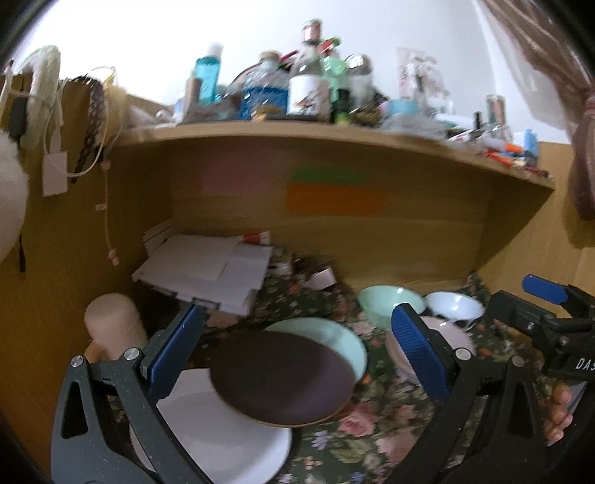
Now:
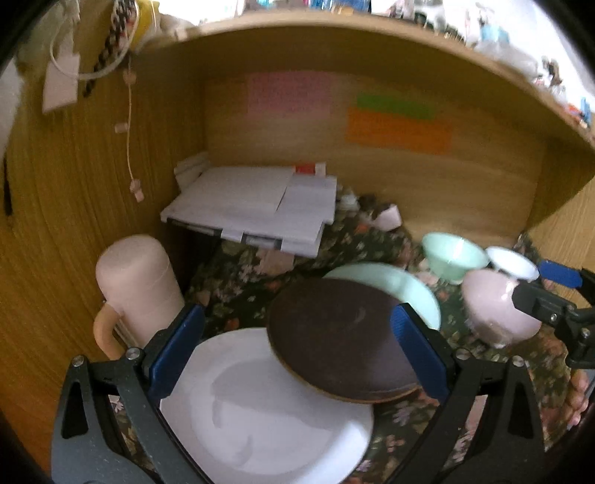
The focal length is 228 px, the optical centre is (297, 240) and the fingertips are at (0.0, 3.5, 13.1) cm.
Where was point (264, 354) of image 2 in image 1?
[206, 389]
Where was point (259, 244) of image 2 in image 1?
[204, 305]
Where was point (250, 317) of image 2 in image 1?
[203, 360]
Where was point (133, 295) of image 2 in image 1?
[112, 337]
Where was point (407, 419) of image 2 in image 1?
[325, 445]
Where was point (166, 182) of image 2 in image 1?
[137, 248]
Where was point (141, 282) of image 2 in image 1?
[118, 328]
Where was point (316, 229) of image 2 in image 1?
[245, 296]
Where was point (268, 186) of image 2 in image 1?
[215, 257]
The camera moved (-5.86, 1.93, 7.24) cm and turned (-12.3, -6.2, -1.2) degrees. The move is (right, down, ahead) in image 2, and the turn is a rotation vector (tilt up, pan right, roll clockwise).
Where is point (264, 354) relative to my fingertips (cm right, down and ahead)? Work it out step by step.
Same point in image 1: (206, 389)
Lens distortion: too large to triangulate
Depth ≈ 22.8 cm
Right of the camera ≈ -3.7 cm
Down from the camera ≈ 12.6 cm
From the fingertips = (right, down, depth) − fingertips = (-3.7, 12.6, 22.8) − (0.0, 3.5, 13.1) = (-3.7, 9.1, 9.7) cm
Between the fingers? no
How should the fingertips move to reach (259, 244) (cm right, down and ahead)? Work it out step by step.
Same point in image 1: (204, 305)
Lens distortion: too large to triangulate
Depth ≈ 24.5 cm
Right of the camera = (x − centre x) × depth ÷ focal length = (259 − 297) × 24.5 ÷ 228 = -4.1 cm
Down from the camera = (y − centre y) × depth ÷ focal length = (244 − 240) × 24.5 ÷ 228 = 0.4 cm
From the fingertips = (right, down, depth) − fingertips = (-4.1, 0.4, 24.5) − (0.0, 3.5, 13.1) = (-4.1, -3.1, 11.4) cm
Between the fingers? no
